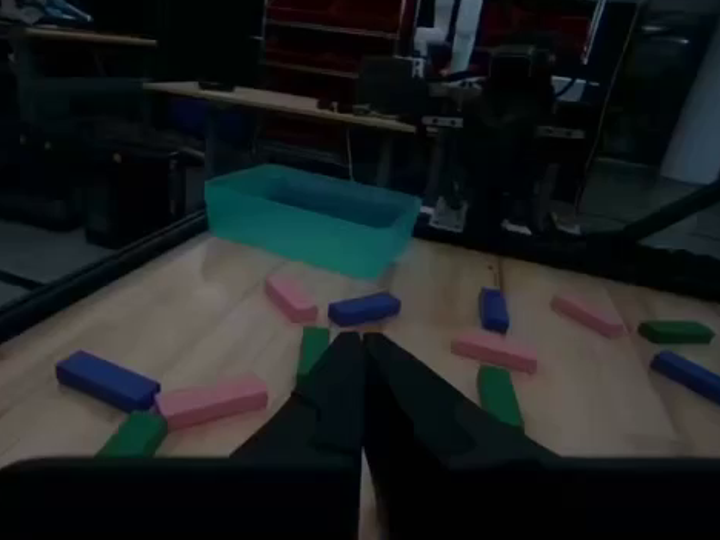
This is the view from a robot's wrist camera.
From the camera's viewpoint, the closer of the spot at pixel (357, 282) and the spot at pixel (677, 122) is the spot at pixel (357, 282).
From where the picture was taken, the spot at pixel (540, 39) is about 0.6 metres away.
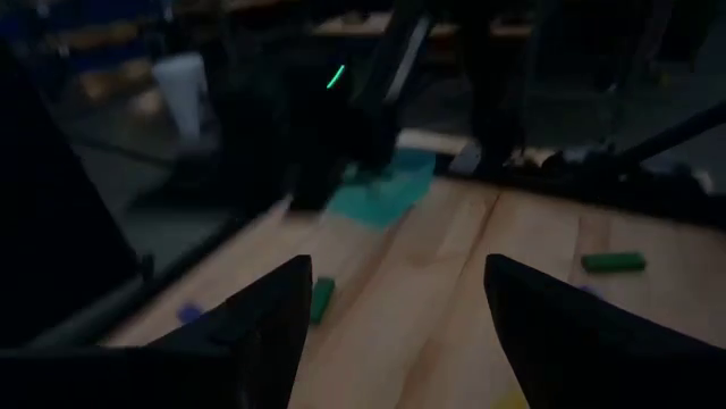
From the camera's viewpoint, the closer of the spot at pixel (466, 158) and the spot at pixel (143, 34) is the spot at pixel (466, 158).
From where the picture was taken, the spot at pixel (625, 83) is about 2.9 metres away.
